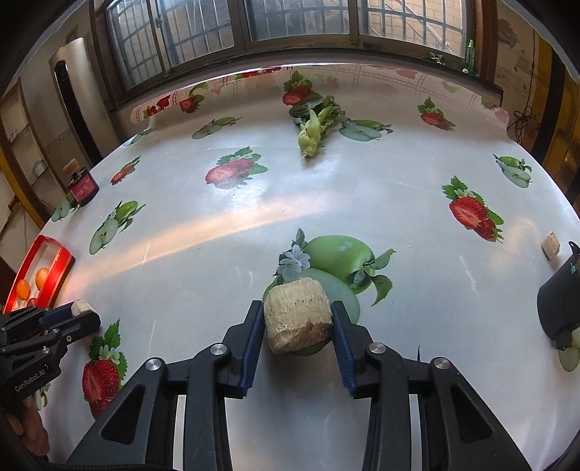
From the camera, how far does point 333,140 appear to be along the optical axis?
0.261 meters

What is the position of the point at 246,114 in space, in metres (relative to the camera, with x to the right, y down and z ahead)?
(-0.096, -0.263, 0.369)

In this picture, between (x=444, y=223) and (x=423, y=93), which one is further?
(x=423, y=93)

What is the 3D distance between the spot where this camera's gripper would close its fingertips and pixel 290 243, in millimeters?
55

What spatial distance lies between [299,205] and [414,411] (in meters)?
0.176

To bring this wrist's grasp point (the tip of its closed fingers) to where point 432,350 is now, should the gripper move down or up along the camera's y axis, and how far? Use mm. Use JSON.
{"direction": "down", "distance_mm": 24}

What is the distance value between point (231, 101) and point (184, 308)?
0.442 metres

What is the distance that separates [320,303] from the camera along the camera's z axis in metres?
0.104

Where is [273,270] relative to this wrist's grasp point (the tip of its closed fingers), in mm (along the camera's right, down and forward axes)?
(-16, -22, 23)

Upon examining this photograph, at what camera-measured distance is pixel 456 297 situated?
4.84 inches

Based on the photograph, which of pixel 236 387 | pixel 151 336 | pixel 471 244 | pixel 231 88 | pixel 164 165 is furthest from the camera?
pixel 231 88

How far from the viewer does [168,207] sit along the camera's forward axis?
0.696 feet

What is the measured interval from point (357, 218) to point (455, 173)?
0.162 metres

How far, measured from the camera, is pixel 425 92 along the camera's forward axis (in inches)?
11.58

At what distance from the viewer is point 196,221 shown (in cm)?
19.2

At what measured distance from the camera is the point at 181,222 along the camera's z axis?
194 millimetres

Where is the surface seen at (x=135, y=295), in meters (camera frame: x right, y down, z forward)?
(-0.134, 0.038, 0.148)

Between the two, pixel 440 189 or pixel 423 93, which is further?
pixel 423 93

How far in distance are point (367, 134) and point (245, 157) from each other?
16.9cm

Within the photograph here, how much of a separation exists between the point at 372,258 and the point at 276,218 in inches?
3.29

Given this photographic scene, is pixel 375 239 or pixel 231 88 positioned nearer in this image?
pixel 375 239

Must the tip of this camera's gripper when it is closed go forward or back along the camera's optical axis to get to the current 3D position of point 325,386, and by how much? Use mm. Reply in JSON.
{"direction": "back", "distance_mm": 25}

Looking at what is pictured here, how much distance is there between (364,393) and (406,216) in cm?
15.0

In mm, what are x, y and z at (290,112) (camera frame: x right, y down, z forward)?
(-8, -234, 331)

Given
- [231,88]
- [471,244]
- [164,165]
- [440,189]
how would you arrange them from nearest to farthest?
1. [471,244]
2. [440,189]
3. [164,165]
4. [231,88]

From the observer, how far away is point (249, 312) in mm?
104

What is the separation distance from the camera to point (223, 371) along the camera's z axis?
6.8 centimetres
